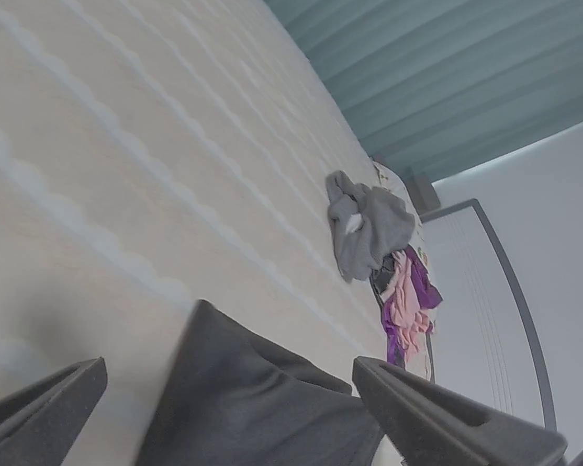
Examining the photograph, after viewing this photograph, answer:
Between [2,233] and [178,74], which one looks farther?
[178,74]

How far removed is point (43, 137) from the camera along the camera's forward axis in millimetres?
112

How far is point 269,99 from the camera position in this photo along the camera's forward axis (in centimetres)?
44.1

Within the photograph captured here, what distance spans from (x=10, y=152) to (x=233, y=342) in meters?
0.19

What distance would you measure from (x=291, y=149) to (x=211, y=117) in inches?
7.39

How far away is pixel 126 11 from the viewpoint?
0.20 m

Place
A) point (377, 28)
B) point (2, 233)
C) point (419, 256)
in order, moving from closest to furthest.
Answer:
1. point (2, 233)
2. point (419, 256)
3. point (377, 28)

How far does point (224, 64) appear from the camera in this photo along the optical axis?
344 millimetres

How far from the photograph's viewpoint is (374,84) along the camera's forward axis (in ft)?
4.54

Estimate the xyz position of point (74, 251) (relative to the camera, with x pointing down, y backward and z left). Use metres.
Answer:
(0.010, -0.115, 0.115)

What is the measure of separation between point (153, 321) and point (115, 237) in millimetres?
57

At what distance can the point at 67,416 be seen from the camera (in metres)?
0.05

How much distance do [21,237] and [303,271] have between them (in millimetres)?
285

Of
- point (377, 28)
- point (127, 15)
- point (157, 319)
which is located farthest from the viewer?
point (377, 28)

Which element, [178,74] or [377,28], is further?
[377,28]

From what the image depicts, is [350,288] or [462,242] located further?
[462,242]

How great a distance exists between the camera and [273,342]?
8.97 inches

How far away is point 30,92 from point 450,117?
1816 millimetres

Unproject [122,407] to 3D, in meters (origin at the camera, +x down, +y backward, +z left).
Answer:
(0.095, -0.110, 0.085)

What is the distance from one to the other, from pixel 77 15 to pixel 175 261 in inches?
9.26

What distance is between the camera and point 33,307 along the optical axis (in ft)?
0.29

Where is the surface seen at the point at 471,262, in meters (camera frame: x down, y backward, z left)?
(0.137, -1.213, -0.865)

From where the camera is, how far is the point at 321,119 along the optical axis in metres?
0.73
